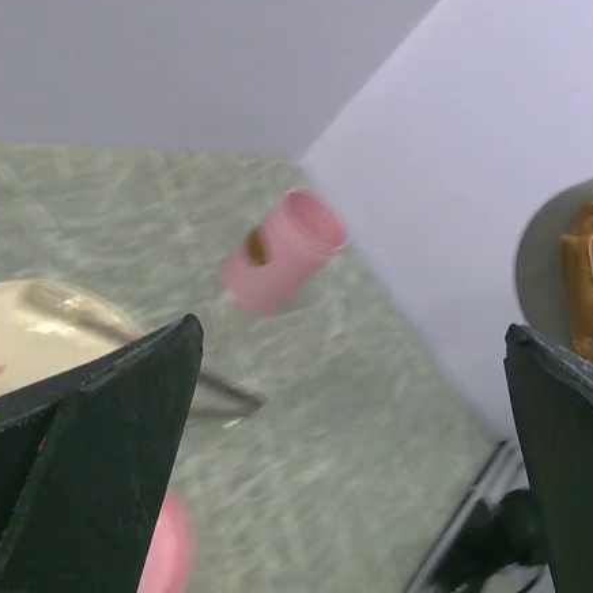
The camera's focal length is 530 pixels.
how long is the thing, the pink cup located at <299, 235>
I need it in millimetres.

185mm

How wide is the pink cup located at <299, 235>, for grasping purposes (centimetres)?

9.5cm

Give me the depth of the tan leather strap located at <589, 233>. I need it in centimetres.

26.9cm

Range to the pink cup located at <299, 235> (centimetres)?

66.9cm

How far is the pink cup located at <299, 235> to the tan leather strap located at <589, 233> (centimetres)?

44.8cm

